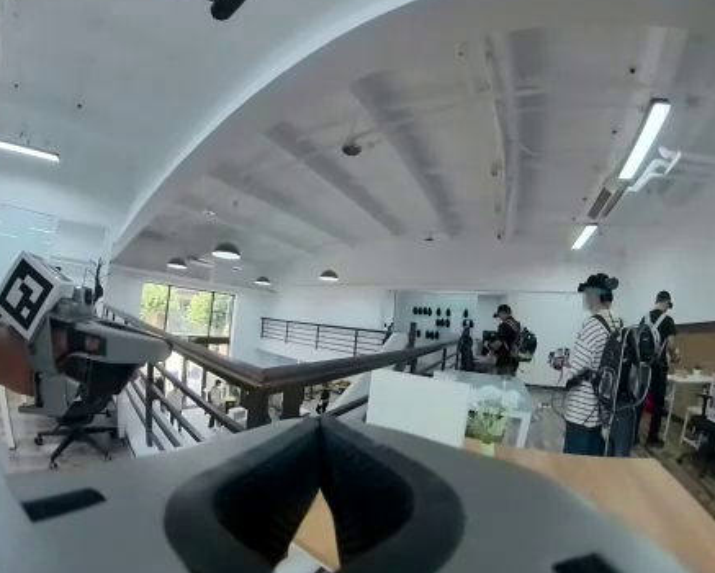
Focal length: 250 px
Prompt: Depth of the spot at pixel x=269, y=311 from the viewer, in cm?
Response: Roughly 708.4 cm from the viewpoint.

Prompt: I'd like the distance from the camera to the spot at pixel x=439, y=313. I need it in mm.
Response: Close to 6814 mm.

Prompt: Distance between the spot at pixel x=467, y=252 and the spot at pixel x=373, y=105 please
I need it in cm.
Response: I get 459.3 cm.

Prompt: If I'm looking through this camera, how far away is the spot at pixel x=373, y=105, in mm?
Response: 2515 mm.

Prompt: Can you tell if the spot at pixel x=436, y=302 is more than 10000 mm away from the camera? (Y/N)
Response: N

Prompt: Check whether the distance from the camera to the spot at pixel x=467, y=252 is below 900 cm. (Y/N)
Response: Y

